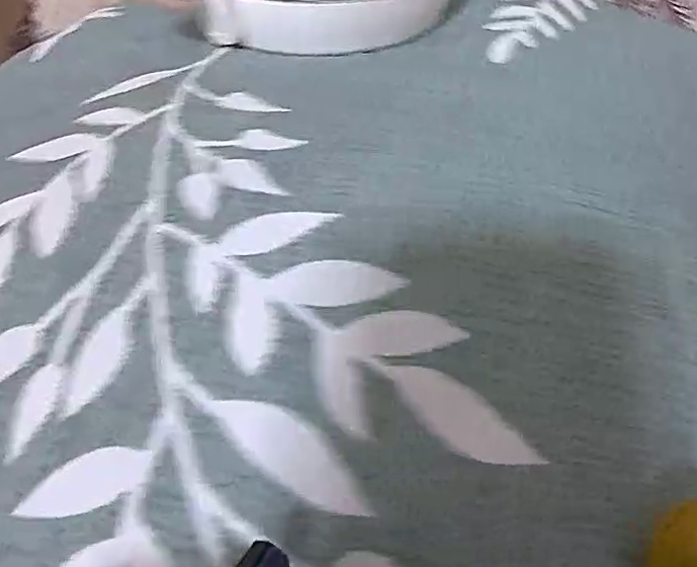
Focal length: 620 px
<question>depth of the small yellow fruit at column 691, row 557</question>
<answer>10.3 cm</answer>
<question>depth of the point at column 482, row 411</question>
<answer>15.0 cm</answer>
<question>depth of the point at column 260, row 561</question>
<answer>10.5 cm</answer>
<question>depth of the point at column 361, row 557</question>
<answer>12.3 cm</answer>
